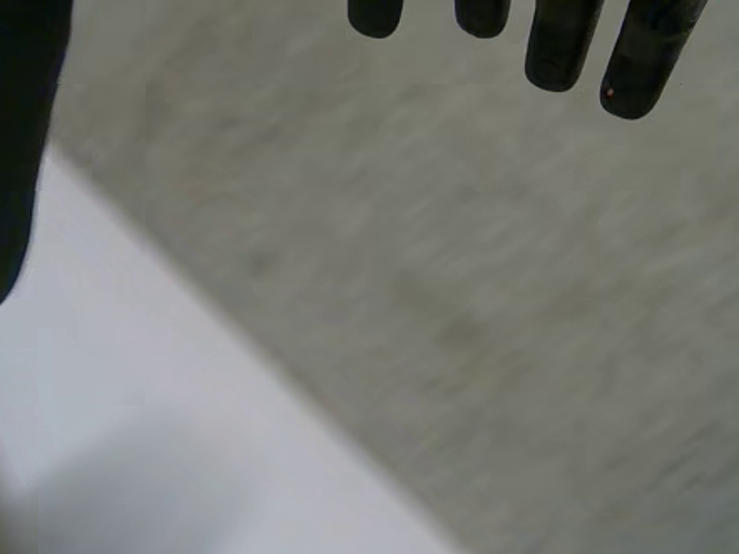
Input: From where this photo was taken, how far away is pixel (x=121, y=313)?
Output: It's about 21.6 in away.
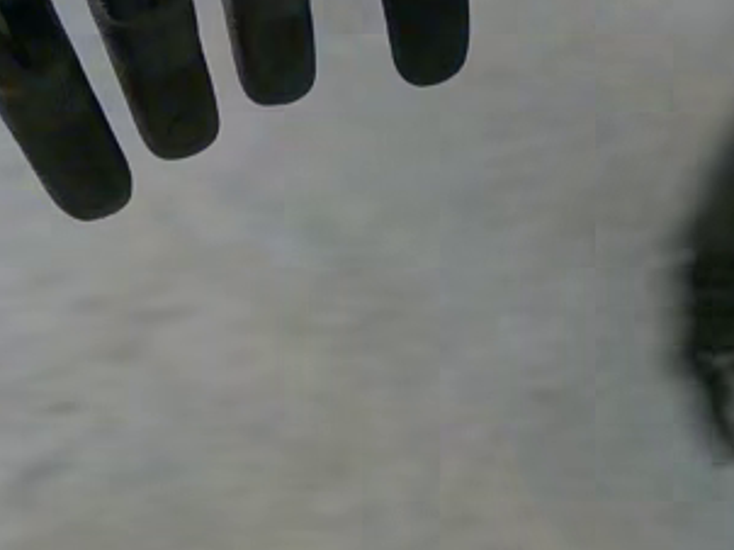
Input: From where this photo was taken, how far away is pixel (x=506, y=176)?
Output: It's about 45.5 in away.
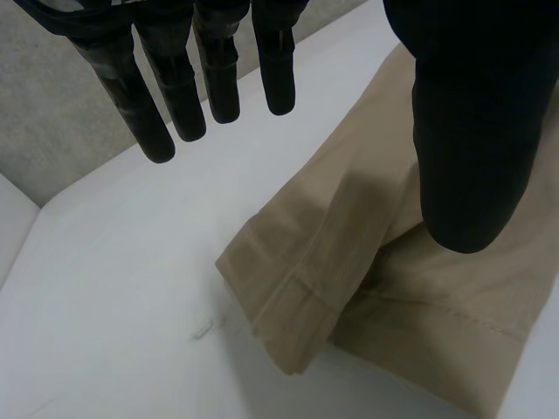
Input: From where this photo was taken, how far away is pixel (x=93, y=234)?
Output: It's about 17.5 in away.
